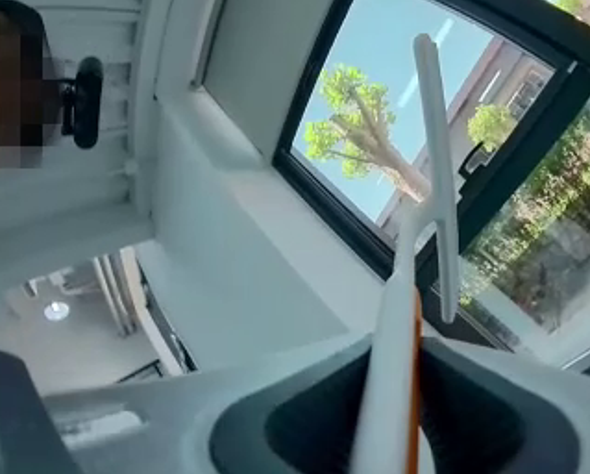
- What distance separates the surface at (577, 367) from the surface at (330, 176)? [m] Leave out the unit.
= 1.076
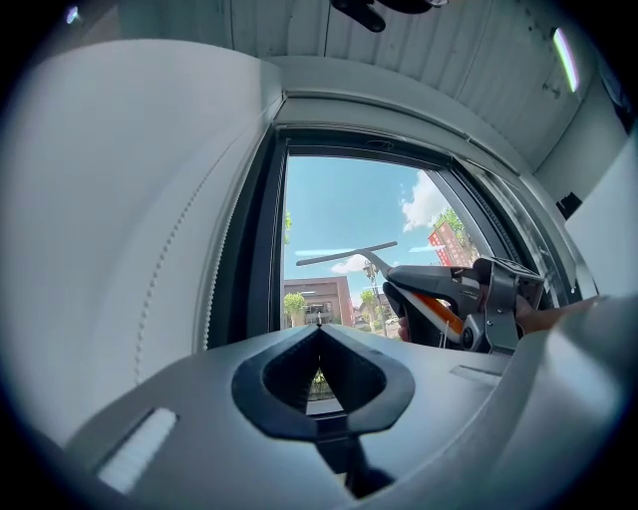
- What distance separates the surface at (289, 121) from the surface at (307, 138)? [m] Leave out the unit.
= 0.087
